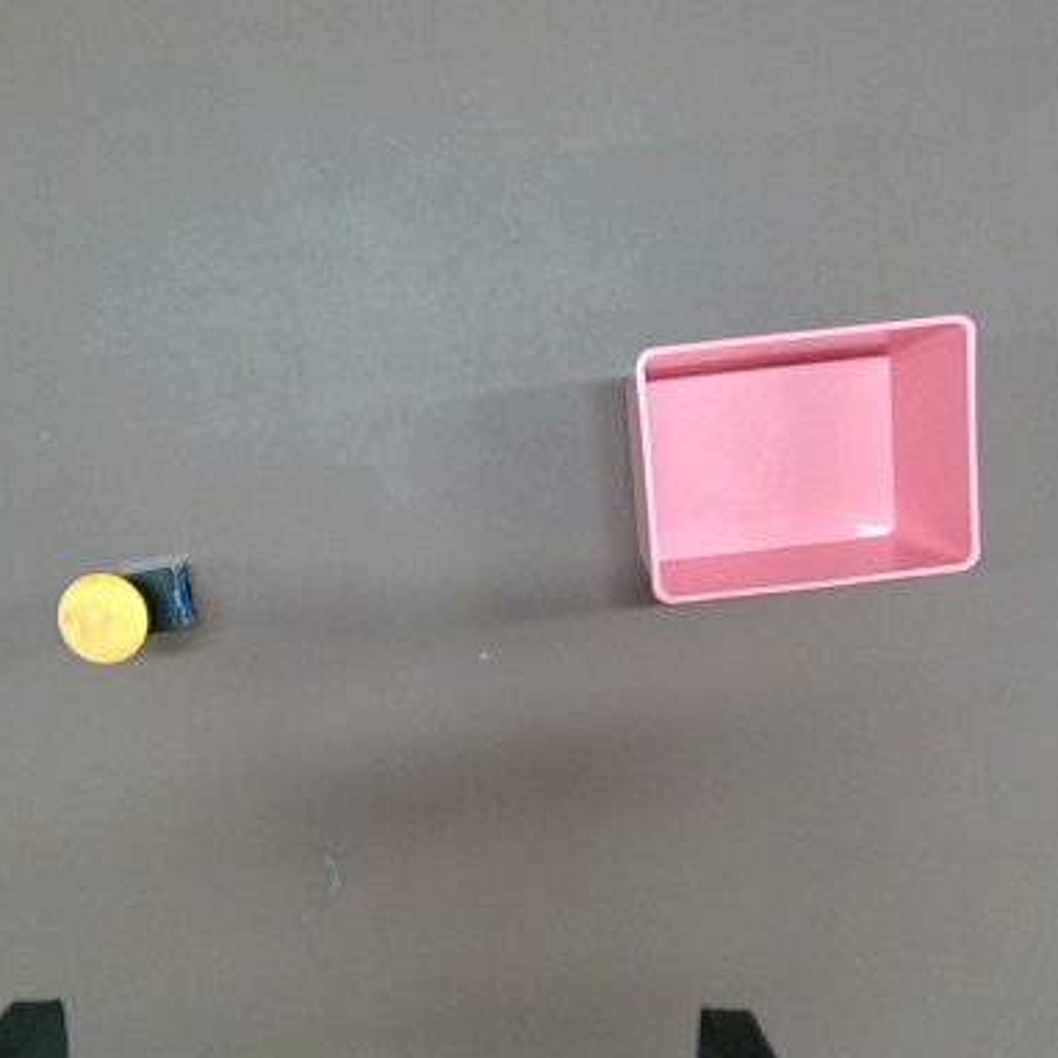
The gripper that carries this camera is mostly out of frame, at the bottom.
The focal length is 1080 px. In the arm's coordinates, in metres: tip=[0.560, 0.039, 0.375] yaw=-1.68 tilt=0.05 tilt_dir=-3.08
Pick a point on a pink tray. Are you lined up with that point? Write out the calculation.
Pink tray: pixel (804, 461)
Going straight down, the gripper lands at: (428, 644)
Gap right in the picture ≈ 0.187 m
Gap up in the picture ≈ 0.088 m
Picture right, in the arm's axes = (cos(yaw), sin(yaw)) = (cos(-1.68), sin(-1.68)) = (-0.109, -0.994)
Picture up, in the arm's axes = (-sin(yaw), cos(yaw)) = (0.994, -0.109)
Move = gap right × picture right + gap up × picture up = 0.187 × (-0.109, -0.994) + 0.088 × (0.994, -0.109) = (0.067, -0.195) m
Target = tip + move = (0.560, 0.039) + (0.067, -0.195) = (0.627, -0.156) m
Length of the move = √(0.067² + (-0.195)²) = 0.206 m
Lined up (within 0.02 m)? 0.206 ≥ 0.02, so no
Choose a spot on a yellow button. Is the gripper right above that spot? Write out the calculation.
Yellow button: pixel (103, 613)
Going straight down, the gripper lands at: (428, 644)
Gap right in the picture ≈ -0.134 m
Gap up in the picture ≈ 0.029 m
Picture right, in the arm's axes = (cos(yaw), sin(yaw)) = (cos(-1.68), sin(-1.68)) = (-0.109, -0.994)
Picture up, in the arm's axes = (-sin(yaw), cos(yaw)) = (0.994, -0.109)
Move = gap right × picture right + gap up × picture up = -0.134 × (-0.109, -0.994) + 0.029 × (0.994, -0.109) = (0.043, 0.130) m
Target = tip + move = (0.560, 0.039) + (0.043, 0.130) = (0.603, 0.169) m
Length of the move = √(0.043² + 0.130²) = 0.137 m
Lined up (within 0.02 m)? 0.137 ≥ 0.02, so no
